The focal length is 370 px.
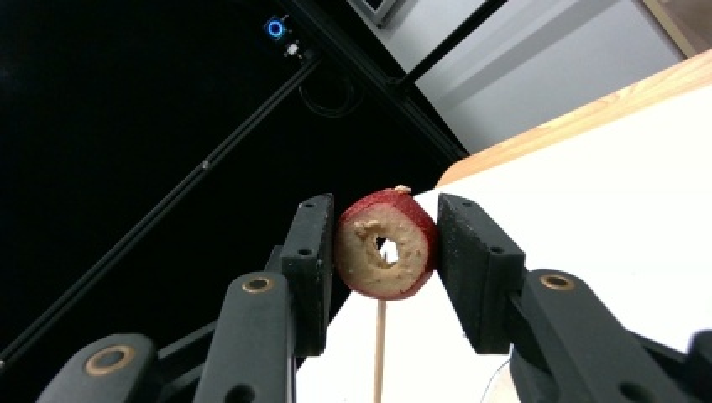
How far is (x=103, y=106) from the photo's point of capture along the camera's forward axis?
3.734 feet

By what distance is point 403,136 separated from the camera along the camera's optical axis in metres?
1.573

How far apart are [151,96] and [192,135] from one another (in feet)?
0.580

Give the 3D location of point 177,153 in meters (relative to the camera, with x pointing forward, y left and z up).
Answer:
(1.207, 0.589, 0.162)

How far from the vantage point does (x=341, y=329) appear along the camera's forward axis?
48.0 cm

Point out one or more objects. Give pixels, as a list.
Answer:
- cored red fruit (387, 245)

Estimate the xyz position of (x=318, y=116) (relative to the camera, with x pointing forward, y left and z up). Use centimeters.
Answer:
(148.0, 14.7, 34.8)

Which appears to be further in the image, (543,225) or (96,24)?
(96,24)

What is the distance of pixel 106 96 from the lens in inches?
45.22

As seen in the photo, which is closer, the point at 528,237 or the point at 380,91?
the point at 528,237

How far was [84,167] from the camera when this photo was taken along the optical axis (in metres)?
1.084

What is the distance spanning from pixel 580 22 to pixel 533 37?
15.7 cm

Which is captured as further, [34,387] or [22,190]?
[22,190]

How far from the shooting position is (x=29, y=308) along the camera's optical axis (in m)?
0.968

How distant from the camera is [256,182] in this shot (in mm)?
1312

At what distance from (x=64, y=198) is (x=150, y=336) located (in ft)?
1.549

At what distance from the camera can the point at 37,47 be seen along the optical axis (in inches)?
43.01

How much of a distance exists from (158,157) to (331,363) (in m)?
1.021
